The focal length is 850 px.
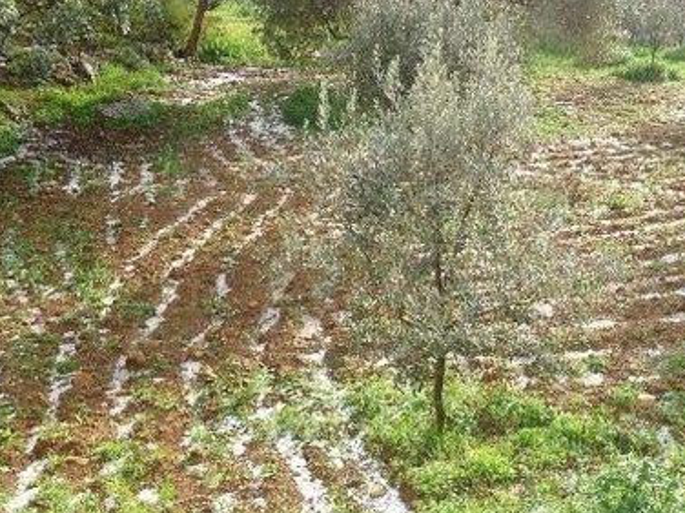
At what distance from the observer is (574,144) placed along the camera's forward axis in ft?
81.2

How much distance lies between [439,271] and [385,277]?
0.64 meters

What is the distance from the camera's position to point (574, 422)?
33.7ft

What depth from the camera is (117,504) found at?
944 cm

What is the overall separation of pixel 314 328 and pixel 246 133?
1177 cm

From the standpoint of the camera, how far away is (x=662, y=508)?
7733 mm

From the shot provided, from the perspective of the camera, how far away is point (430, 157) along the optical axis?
938cm

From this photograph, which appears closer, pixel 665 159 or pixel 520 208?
pixel 520 208

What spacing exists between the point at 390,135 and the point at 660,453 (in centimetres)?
496

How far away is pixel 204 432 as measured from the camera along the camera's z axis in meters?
10.8

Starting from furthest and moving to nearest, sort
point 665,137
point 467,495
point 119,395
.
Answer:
point 665,137 → point 119,395 → point 467,495

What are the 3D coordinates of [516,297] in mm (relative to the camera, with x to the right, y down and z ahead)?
(1984, 467, 9494)

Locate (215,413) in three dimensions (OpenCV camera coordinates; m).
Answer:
(-1.66, 2.09, 11.29)

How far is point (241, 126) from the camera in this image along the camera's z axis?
24931mm

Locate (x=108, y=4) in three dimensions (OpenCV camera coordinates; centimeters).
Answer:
(-574, -622, 2179)

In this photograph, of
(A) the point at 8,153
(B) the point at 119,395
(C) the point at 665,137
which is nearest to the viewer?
(B) the point at 119,395

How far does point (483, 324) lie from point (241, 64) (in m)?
26.1

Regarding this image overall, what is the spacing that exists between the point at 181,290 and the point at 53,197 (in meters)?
5.37

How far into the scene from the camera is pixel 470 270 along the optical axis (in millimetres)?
9794

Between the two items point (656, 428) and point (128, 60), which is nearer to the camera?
point (656, 428)

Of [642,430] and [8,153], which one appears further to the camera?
[8,153]

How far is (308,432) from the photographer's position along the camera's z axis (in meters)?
10.7

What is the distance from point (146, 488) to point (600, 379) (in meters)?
6.24
